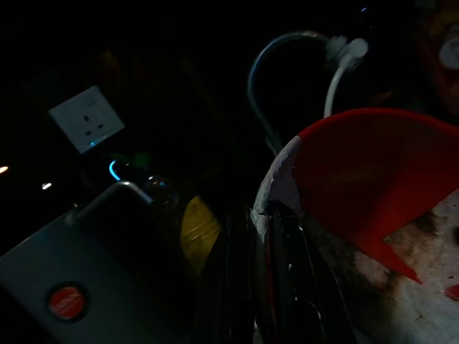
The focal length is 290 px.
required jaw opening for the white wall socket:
79 mm.
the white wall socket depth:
452 mm.
